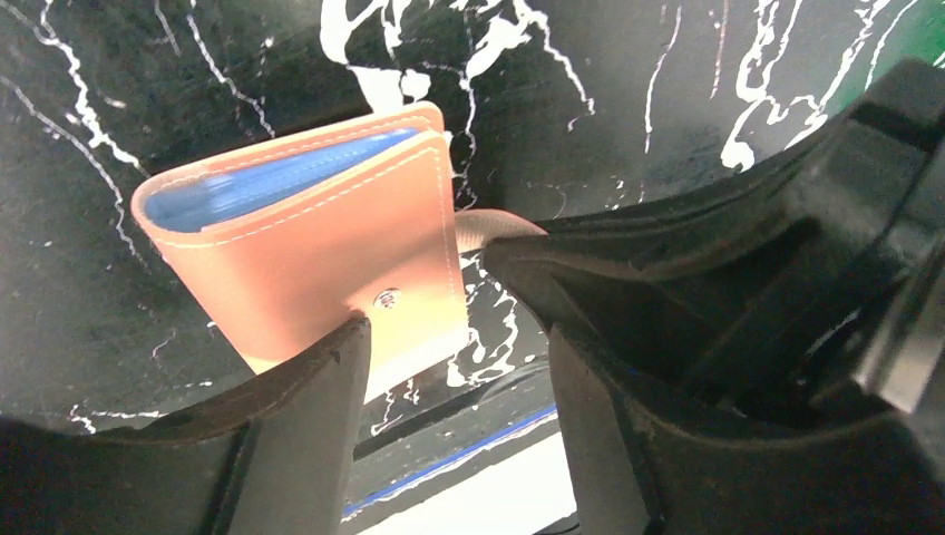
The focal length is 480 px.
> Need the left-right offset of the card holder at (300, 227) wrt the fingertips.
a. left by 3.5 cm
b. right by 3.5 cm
a.
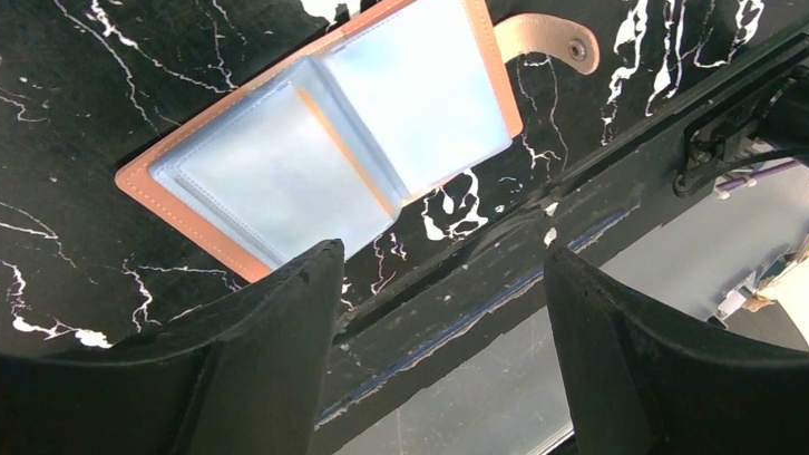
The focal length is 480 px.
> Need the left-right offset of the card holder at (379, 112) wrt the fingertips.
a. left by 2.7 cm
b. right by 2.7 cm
a.
